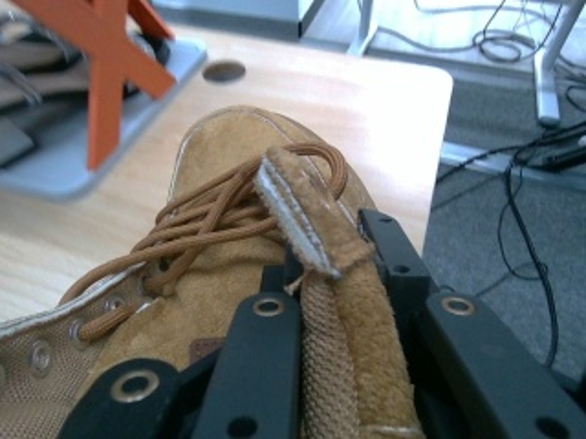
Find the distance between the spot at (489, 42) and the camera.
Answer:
5.7 feet
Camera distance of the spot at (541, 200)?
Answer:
3.8 feet
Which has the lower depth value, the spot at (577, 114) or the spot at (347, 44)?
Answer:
The spot at (577, 114)
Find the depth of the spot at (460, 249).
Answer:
3.5 feet
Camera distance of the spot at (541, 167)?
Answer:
3.9 feet
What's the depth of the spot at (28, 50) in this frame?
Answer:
1.5 feet
